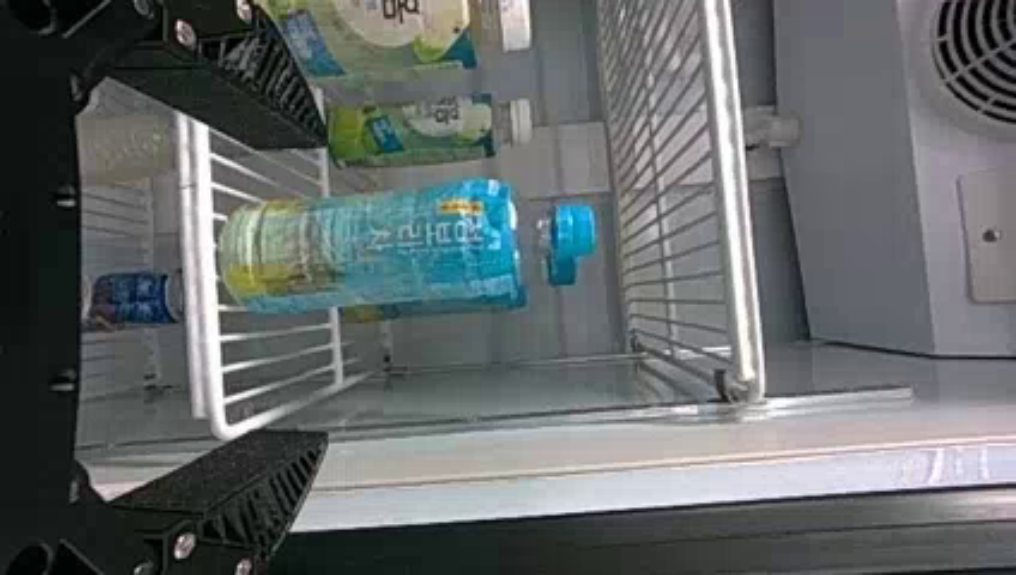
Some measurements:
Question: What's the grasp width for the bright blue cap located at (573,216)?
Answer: 0.023 m.

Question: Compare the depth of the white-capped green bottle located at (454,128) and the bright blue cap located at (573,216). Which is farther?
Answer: The white-capped green bottle.

